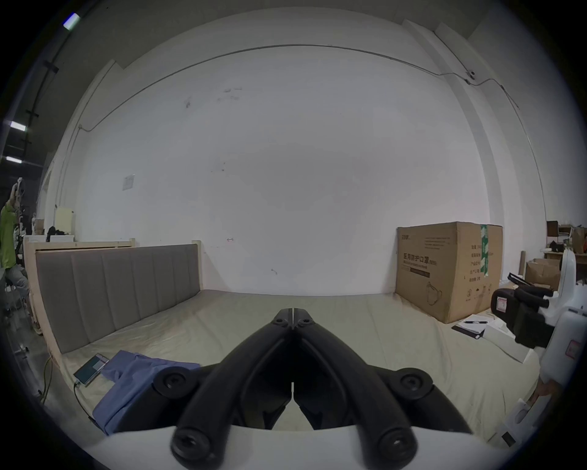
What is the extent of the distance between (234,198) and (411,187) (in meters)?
1.419

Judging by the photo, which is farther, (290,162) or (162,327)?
(290,162)

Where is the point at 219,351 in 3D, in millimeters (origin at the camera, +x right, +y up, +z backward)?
(-261, -409, -490)

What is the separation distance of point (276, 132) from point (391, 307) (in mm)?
1497

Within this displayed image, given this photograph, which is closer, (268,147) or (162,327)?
(162,327)

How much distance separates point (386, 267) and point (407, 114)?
1.471m

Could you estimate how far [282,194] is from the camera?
1.232m

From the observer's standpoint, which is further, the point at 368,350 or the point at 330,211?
the point at 330,211

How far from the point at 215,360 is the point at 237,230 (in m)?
0.938

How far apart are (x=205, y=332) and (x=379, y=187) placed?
1.419 m

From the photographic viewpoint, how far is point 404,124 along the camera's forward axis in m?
1.173

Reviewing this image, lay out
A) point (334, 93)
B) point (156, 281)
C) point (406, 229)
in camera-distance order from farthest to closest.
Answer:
1. point (334, 93)
2. point (406, 229)
3. point (156, 281)

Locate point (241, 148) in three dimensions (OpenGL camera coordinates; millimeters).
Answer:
(-425, 709, -1253)

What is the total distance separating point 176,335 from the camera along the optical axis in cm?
52.9

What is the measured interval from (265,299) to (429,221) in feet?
4.697

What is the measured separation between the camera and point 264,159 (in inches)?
48.90

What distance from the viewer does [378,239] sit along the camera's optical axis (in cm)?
119.1

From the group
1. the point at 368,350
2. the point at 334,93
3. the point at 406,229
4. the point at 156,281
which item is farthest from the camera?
the point at 334,93

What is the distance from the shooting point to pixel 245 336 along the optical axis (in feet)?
2.009

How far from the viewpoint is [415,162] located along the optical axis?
117.0 centimetres

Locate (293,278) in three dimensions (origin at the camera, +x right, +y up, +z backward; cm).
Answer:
(-0.6, -30.3, -121.6)

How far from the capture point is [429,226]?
78.9 cm

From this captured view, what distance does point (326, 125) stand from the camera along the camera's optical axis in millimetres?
1220
